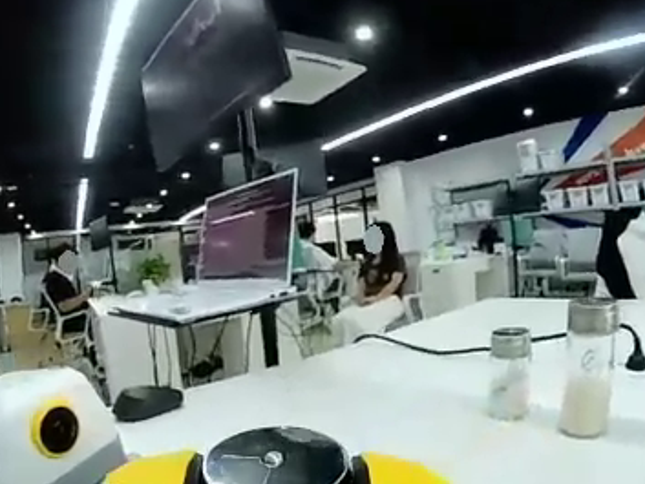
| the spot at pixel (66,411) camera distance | 4.9 inches |
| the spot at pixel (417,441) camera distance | 12.8 inches |
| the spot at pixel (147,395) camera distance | 17.0 inches |
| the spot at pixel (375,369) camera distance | 22.6 inches |
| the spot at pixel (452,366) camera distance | 21.5 inches |
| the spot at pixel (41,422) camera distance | 4.4 inches |
